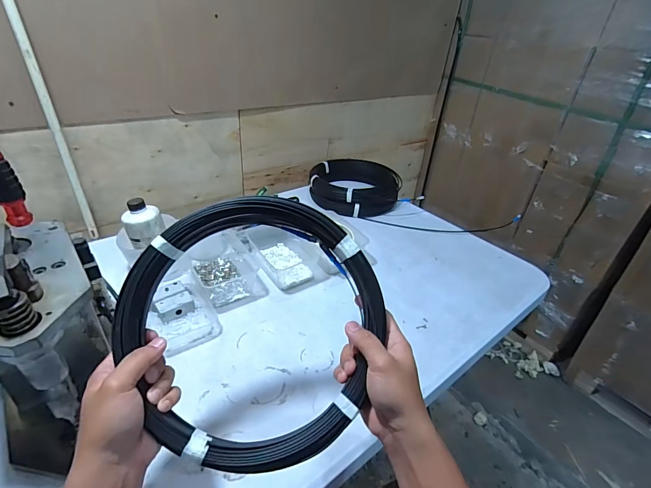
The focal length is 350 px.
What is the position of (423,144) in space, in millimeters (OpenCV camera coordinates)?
(474, -479, 1669)

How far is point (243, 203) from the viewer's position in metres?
0.39

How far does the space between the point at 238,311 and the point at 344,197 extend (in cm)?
45.7

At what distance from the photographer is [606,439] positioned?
120.5 centimetres

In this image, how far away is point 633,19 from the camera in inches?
38.94

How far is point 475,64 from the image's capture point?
4.500 feet

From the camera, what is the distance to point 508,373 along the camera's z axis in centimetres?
148.2

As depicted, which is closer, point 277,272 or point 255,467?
point 255,467

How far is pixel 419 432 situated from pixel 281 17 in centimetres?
105.2

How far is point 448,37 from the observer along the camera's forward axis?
55.30 inches

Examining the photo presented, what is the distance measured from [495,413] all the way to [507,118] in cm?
112.1

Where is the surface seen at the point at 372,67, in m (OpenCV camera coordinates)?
(0.170, -0.636, 1.249)

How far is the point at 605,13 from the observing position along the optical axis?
1.03 m

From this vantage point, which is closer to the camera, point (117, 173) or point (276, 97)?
point (117, 173)

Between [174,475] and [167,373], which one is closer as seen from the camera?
[167,373]

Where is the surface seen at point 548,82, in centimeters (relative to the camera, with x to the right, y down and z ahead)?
(77.0, -55.9, 119.8)

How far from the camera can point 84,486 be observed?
11.09 inches

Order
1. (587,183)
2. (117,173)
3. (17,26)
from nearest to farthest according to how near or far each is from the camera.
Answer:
(17,26) → (117,173) → (587,183)

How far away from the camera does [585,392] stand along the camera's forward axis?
1.38m

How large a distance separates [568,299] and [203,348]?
1385mm

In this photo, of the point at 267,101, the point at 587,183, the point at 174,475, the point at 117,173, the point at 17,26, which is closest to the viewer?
the point at 174,475

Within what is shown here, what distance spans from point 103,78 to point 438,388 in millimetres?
959

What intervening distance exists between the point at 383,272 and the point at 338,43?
78.6 centimetres
